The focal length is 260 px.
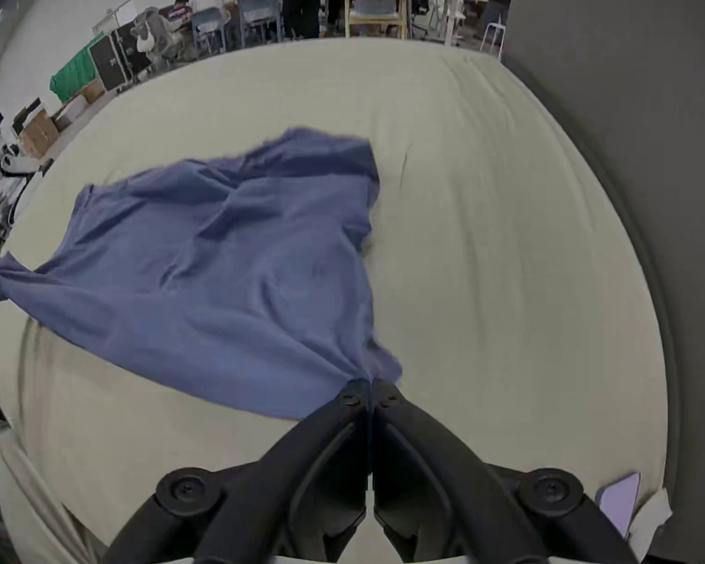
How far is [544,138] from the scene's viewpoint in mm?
366

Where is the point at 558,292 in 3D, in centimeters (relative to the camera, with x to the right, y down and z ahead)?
(22.6, 1.4, 23.0)

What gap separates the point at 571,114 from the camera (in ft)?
1.202

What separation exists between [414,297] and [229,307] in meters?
0.161

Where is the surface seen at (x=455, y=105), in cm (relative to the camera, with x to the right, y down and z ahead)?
(19.6, -34.4, 40.7)

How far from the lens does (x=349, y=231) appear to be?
24.9 centimetres

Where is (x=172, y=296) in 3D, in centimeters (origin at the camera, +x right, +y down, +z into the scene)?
(-15.8, 1.3, 19.6)

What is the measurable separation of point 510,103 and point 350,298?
588mm

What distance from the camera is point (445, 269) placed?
249mm

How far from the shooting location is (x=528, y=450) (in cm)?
16.7

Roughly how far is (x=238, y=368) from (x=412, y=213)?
0.232 metres

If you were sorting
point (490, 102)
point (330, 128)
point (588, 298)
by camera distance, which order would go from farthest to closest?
point (490, 102), point (330, 128), point (588, 298)

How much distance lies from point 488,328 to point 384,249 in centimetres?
12.8

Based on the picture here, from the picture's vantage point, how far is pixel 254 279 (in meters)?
0.198

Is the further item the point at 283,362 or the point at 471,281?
the point at 471,281

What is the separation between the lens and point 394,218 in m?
0.280

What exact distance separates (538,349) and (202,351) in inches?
11.68

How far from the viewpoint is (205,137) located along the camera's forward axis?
0.388 metres

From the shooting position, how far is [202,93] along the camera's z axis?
1.676 ft

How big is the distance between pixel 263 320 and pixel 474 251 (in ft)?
0.710

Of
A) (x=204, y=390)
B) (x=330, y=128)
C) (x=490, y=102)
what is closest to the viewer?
(x=204, y=390)

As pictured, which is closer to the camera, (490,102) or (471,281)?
(471,281)

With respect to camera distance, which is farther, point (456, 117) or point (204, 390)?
point (456, 117)
